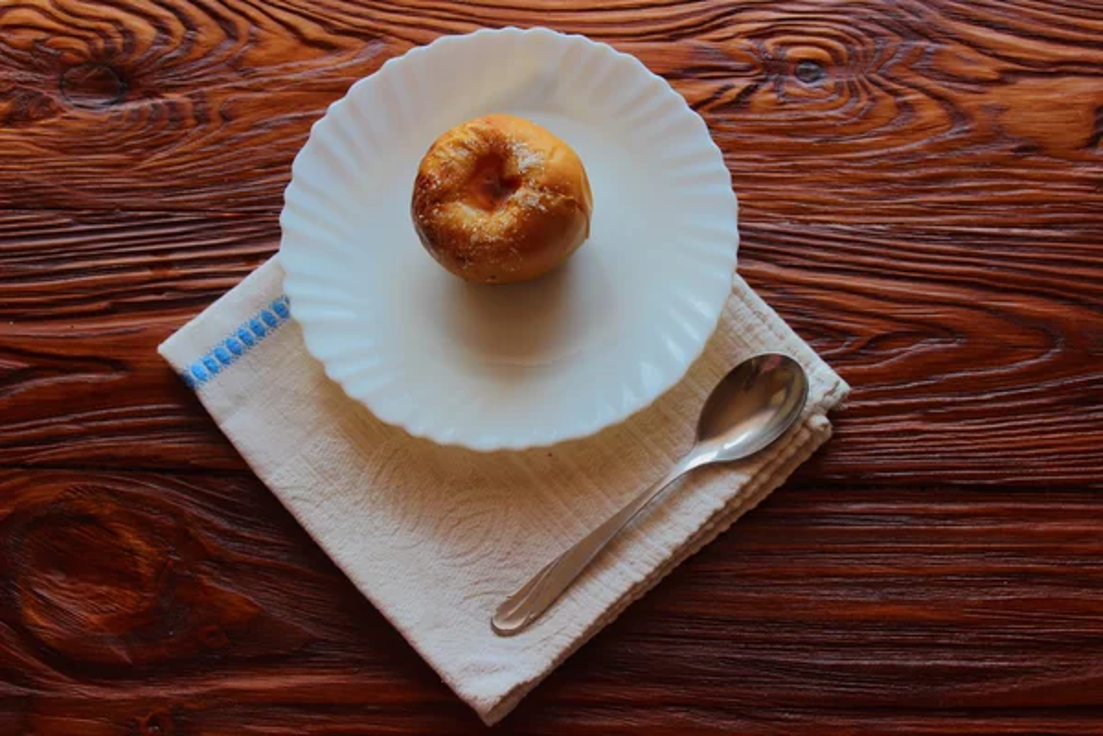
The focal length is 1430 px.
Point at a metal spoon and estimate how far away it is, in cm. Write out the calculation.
Location: (719, 438)
Edges: (495, 630), (796, 365)
Size in the image = sqrt((796 - 495)^2 + (630 - 365)^2) = 401 px
Actual size ≈ 16.7 cm
Distance = focal length * actual size / size in the image = 1430 * 16.7 / 401 = 59.6 cm
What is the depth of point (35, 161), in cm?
65.8
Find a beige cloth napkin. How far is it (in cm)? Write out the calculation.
Location: (475, 497)
Edges: (160, 348), (756, 503)
Size in the image = sqrt((756 - 160)^2 + (503 - 348)^2) = 616 px
Actual size ≈ 25.7 cm
Distance = focal length * actual size / size in the image = 1430 * 25.7 / 616 = 59.7 cm
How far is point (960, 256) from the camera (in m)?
0.630
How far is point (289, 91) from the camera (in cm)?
66.1
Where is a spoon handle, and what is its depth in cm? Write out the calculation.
Location: (574, 562)
Edges: (495, 632), (692, 457)
Size in the image = sqrt((692 - 495)^2 + (632 - 457)^2) = 264 px
Actual size ≈ 10.8 cm
Distance = focal length * actual size / size in the image = 1430 * 10.8 / 264 = 58.5 cm
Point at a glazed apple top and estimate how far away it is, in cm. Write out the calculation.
Location: (500, 199)
Edges: (414, 195), (592, 205)
Size in the image = sqrt((592 - 414)^2 + (205 - 195)^2) = 178 px
Actual size ≈ 7.3 cm
Distance = focal length * actual size / size in the image = 1430 * 7.3 / 178 = 58.6 cm
